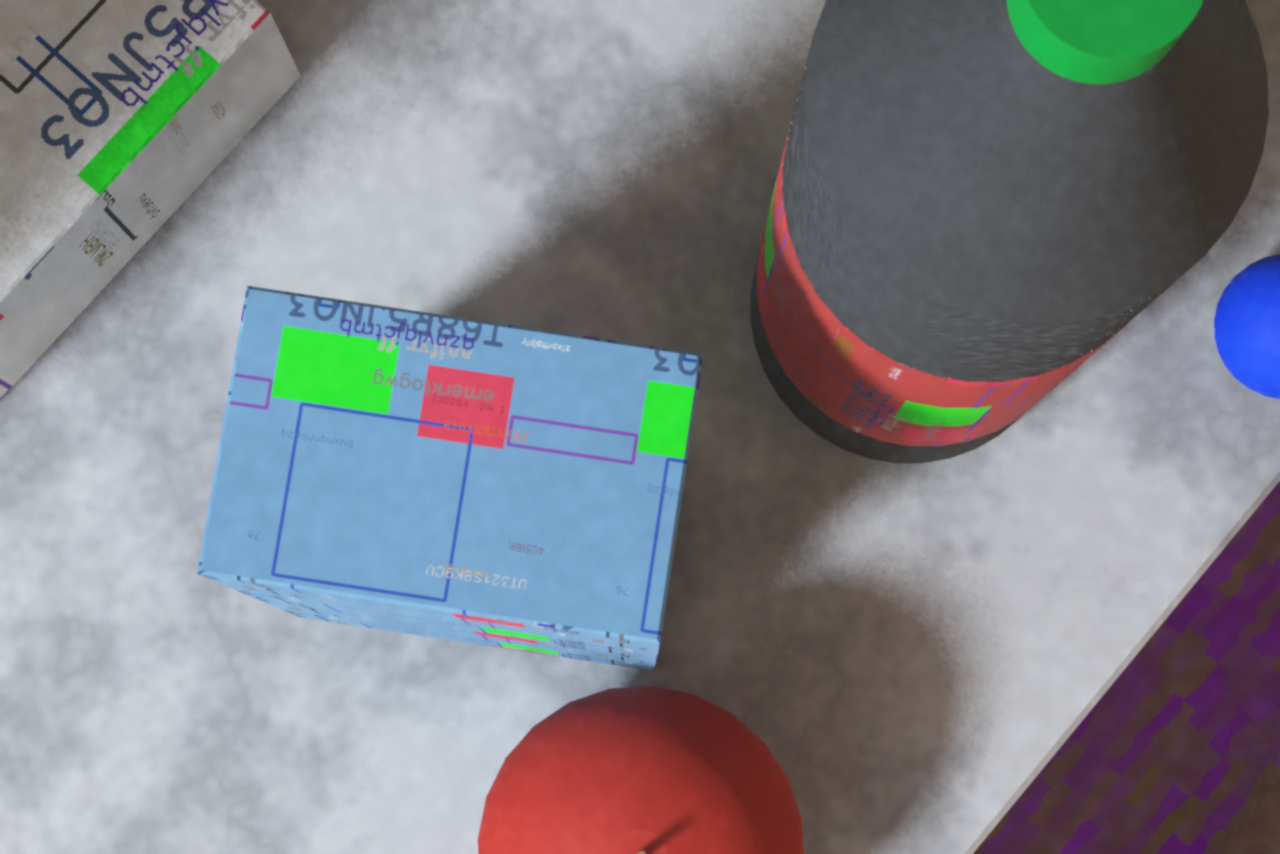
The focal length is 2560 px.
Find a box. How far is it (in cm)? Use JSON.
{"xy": [451, 477], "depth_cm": 54.1}
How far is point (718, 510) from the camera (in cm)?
70.9
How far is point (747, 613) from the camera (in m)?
0.705
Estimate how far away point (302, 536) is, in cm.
53.9
